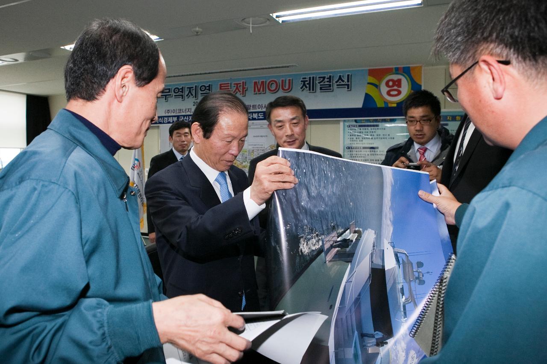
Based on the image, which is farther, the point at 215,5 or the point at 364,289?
the point at 215,5

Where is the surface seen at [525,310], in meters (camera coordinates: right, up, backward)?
(0.37, -0.19, -0.56)

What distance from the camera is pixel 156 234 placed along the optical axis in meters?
1.66

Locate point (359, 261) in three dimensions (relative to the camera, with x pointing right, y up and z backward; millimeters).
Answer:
(257, -239, -1140)

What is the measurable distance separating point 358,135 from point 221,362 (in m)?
5.25

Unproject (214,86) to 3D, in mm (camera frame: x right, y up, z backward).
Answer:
(-1035, 1673, -6672)

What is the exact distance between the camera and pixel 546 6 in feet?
2.09

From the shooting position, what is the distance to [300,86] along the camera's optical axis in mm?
5996

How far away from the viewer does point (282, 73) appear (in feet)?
20.0

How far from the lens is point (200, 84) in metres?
6.79

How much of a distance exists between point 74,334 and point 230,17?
341 cm

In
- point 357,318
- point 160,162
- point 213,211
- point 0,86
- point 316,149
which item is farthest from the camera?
point 0,86

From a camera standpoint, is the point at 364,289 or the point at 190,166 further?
the point at 190,166

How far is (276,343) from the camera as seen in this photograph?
992 millimetres

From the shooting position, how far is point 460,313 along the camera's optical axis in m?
0.64

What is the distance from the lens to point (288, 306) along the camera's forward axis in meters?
1.10

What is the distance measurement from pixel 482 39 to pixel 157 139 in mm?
7171

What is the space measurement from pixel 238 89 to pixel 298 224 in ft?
18.3

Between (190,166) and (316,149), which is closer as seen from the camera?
(190,166)

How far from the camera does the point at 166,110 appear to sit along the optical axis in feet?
23.4

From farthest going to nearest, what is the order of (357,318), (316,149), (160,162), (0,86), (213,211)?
(0,86)
(160,162)
(316,149)
(213,211)
(357,318)

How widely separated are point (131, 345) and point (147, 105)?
1.91 feet

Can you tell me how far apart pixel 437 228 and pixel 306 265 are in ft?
1.55
